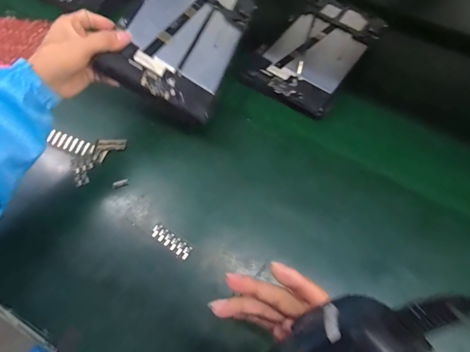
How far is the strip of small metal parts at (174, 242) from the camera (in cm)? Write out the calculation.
Opposite edges: (152, 228), (189, 255)
Real span ≈ 6.0 cm
Span in pixels = sqrt((189 - 152)^2 + (255 - 228)^2) = 46 px
Focal length ≈ 320 px
Distance = focal length * real span / span in pixels = 320 * 6.0 / 46 = 41.7 cm
